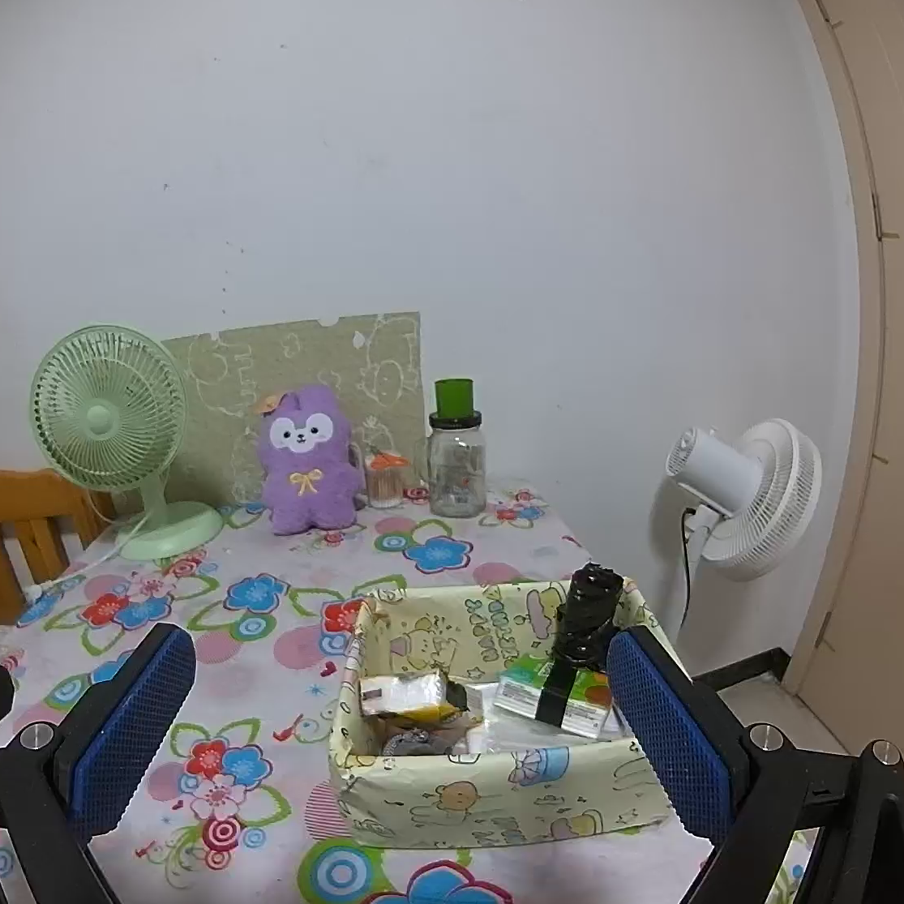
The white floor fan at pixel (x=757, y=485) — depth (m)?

0.658 m

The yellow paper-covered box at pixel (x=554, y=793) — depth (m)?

0.206 m

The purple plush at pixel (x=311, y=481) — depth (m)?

0.668 m

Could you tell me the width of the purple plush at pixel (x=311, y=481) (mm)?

126 mm

